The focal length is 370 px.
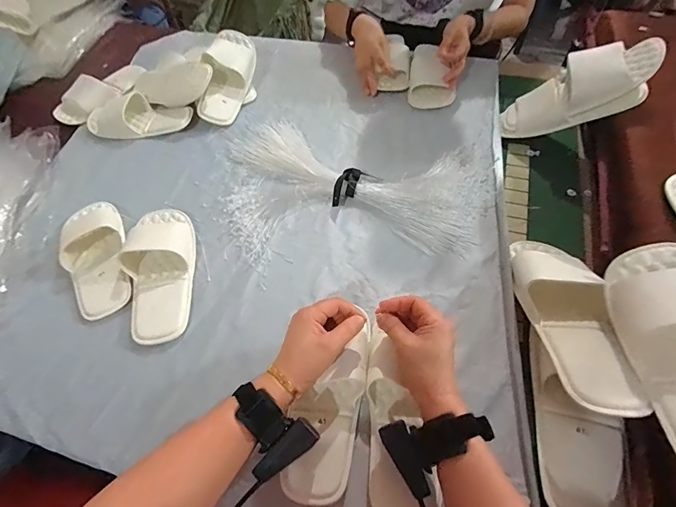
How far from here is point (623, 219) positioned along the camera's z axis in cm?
50.6

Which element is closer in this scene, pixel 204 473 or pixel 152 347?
pixel 204 473

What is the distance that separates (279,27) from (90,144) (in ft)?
2.452

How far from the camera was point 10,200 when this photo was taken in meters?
0.658

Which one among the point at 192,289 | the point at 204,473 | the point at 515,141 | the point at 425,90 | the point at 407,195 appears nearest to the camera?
the point at 204,473

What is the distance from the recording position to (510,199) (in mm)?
620

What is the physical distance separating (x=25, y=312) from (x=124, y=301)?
5.89 inches

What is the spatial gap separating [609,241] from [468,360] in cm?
25.5

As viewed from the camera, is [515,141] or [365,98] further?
[365,98]

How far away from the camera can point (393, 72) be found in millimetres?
809

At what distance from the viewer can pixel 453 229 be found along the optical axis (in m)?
0.595

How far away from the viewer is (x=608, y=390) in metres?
0.388

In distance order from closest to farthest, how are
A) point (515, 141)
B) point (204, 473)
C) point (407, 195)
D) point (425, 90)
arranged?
point (204, 473), point (407, 195), point (515, 141), point (425, 90)

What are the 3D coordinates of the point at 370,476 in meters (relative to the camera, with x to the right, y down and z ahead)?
(0.036, 0.244, 0.410)

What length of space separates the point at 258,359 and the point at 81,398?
0.238 metres

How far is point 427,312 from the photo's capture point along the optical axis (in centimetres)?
41.1

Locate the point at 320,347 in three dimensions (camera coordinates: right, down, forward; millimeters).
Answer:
(-19, 101, 403)

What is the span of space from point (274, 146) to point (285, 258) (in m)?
0.254

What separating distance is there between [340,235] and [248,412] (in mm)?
317

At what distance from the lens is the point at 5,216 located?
2.095 ft

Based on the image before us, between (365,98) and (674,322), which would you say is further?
(365,98)

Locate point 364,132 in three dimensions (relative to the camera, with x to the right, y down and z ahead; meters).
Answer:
(0.054, -0.246, 0.759)

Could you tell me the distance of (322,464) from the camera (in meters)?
0.414
